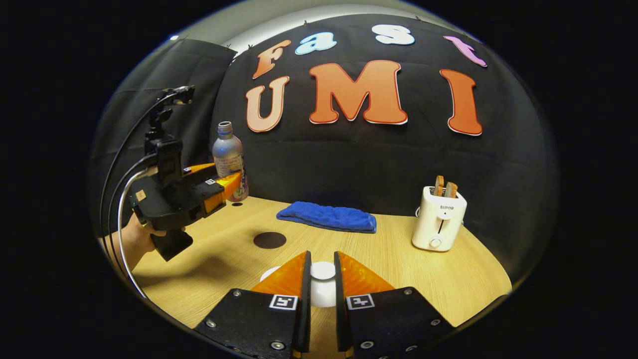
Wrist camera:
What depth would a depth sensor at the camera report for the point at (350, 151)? 0.568 m
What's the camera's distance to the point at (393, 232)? 0.459 m
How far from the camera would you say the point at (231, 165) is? 0.259 m
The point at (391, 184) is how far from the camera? 0.538 m
